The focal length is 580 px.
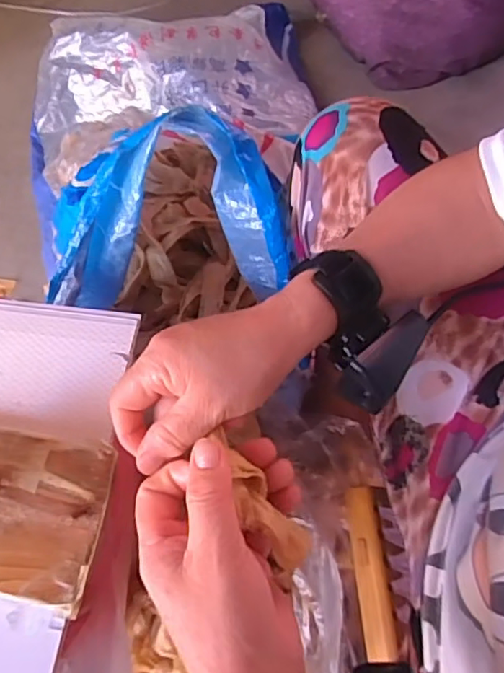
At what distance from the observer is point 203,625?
0.273 metres

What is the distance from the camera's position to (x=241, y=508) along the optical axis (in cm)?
31.1

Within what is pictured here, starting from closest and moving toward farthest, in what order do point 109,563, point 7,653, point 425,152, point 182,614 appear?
point 182,614 → point 7,653 → point 109,563 → point 425,152

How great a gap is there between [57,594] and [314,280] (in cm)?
22.7

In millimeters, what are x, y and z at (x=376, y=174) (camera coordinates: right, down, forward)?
(93, -123, 428)

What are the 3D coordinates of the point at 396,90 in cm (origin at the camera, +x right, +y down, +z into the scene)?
(26.2, -45.1, 101.8)

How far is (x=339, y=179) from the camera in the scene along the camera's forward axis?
0.438 metres

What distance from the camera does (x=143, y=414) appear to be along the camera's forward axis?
334 mm

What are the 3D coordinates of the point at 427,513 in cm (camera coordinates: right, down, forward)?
(13.2, 13.1, 47.3)

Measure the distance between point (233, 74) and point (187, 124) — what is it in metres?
0.493

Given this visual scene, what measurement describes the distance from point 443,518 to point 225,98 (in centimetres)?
68.1

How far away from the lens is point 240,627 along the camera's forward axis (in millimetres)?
272

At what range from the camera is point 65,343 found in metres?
0.420

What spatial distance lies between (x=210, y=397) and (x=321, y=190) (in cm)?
21.7

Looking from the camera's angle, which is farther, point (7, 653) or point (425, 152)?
point (425, 152)

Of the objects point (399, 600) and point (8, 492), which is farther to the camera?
point (399, 600)

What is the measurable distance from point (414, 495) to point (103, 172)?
0.372 m

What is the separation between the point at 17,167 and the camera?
946mm

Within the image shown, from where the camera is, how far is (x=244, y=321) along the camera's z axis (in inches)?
12.84

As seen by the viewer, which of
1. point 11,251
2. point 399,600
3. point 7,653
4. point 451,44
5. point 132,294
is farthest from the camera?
point 451,44

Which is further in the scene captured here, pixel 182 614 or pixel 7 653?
pixel 7 653

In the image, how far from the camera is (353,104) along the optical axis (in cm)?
44.1

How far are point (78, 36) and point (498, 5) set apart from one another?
748mm
